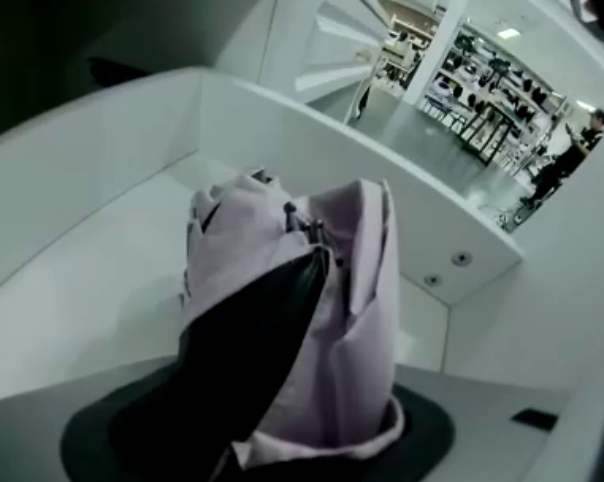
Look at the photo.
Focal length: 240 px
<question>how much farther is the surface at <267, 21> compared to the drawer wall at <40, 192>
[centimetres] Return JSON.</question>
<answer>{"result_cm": 6.2}</answer>
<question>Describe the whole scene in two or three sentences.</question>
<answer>A bunched pinkish item with a black part stands out in the foreground, against a white compartment with curved-looking walls. Beyond it, at the upper right, is a tilted view of a room with a grey floor, a table and full shelves. A person in dark clothes is at the right edge.</answer>
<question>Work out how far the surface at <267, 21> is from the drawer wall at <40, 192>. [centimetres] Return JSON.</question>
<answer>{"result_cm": 21.4}</answer>
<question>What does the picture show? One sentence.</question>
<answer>A wrist or gripper camera looks into a white, open compartment, with a bunched pale pink and black item in front and a cluttered room beyond.</answer>
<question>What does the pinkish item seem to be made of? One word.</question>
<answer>Fabric</answer>
